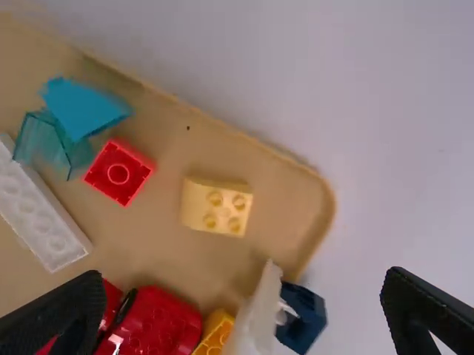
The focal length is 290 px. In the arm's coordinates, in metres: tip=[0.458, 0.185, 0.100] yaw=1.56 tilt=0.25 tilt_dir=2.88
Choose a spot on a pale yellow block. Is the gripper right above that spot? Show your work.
Pale yellow block: at (216, 208)
Where the gripper would land: (234, 198)
Error right in the image ≈ -0.012 m
Error up in the image ≈ -0.006 m
Image right, in the arm's axes = (cos(yaw), sin(yaw)) = (cos(1.56), sin(1.56)) = (0.011, 1.000)
Image up, in the arm's axes = (-sin(yaw), cos(yaw)) = (-1.000, 0.011)
Move = error right · image right + error up · image up = -0.012 · (0.011, 1.000) + (-0.006) · (-1.000, 0.011) = (0.006, -0.012) m
Target = tip + move = (0.458, 0.185) + (0.006, -0.012) = (0.464, 0.173) m
Distance to move = √(0.006² + (-0.012)²) = 0.013 m
Lined up (within 0.02 m)? 0.013 < 0.02, so yes
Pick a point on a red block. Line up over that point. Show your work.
Red block: at (120, 172)
Where the gripper would land: (234, 198)
Error right in the image ≈ -0.073 m
Error up in the image ≈ 0.020 m
Image right, in the arm's axes = (cos(yaw), sin(yaw)) = (cos(1.56), sin(1.56)) = (0.011, 1.000)
Image up, in the arm's axes = (-sin(yaw), cos(yaw)) = (-1.000, 0.011)
Move = error right · image right + error up · image up = -0.073 · (0.011, 1.000) + 0.020 · (-1.000, 0.011) = (-0.021, -0.073) m
Target = tip + move = (0.458, 0.185) + (-0.021, -0.073) = (0.437, 0.112) m
Distance to move = √((-0.021)² + (-0.073)²) = 0.076 m
Lined up to begin with (within 0.02 m)? 0.076 ≥ 0.02, so no
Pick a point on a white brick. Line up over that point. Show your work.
White brick: at (41, 214)
Where the gripper would land: (234, 198)
Error right in the image ≈ -0.133 m
Error up in the image ≈ -0.009 m
Image right, in the arm's axes = (cos(yaw), sin(yaw)) = (cos(1.56), sin(1.56)) = (0.011, 1.000)
Image up, in the arm's axes = (-sin(yaw), cos(yaw)) = (-1.000, 0.011)
Move = error right · image right + error up · image up = -0.133 · (0.011, 1.000) + (-0.009) · (-1.000, 0.011) = (0.008, -0.133) m
Target = tip + move = (0.458, 0.185) + (0.008, -0.133) = (0.466, 0.052) m
Distance to move = √(0.008² + (-0.133)²) = 0.133 m
Lined up to begin with (within 0.02 m)? 0.133 ≥ 0.02, so no
